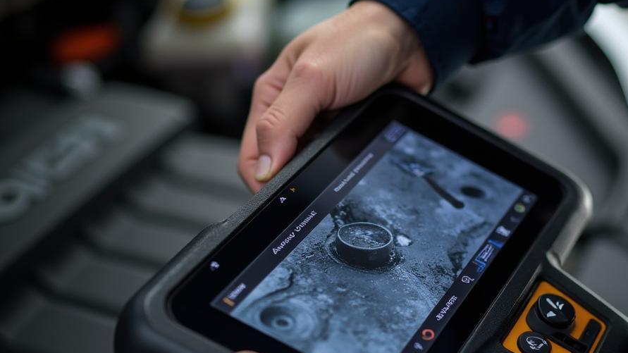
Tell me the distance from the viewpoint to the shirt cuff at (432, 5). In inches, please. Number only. 29.6
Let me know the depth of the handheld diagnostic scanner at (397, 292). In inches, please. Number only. 25.0
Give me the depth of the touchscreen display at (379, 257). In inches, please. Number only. 25.4
